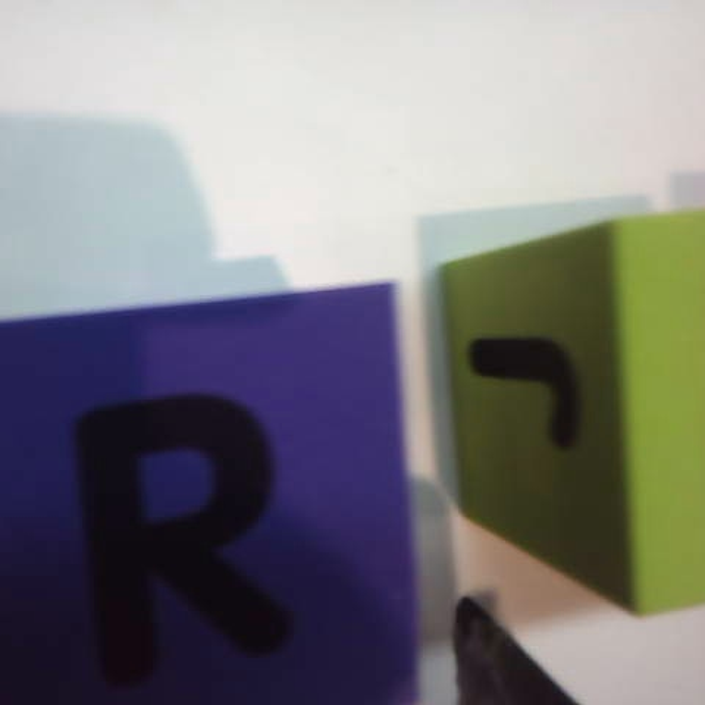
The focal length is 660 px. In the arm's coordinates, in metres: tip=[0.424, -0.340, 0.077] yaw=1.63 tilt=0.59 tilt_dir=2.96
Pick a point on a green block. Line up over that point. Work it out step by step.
Green block: pixel (585, 329)
Where the gripper would land: (194, 621)
Gap right in the picture ~ 0.051 m
Gap up in the picture ~ 0.042 m
Picture right, in the arm's axes = (cos(yaw), sin(yaw)) = (cos(1.63), sin(1.63)) = (-0.059, 0.998)
Picture up, in the arm's axes = (-sin(yaw), cos(yaw)) = (-0.998, -0.059)
Move = gap right * picture right + gap up * picture up = 0.051 * (-0.059, 0.998) + 0.042 * (-0.998, -0.059) = (-0.045, 0.048) m
New position = tip + move = (0.424, -0.340) + (-0.045, 0.048) = (0.379, -0.292) m
Length of the move = sqrt((-0.045)**2 + 0.048**2) = 0.066 m
Lined up already (within 0.02 m)? 0.066 >= 0.02, so no
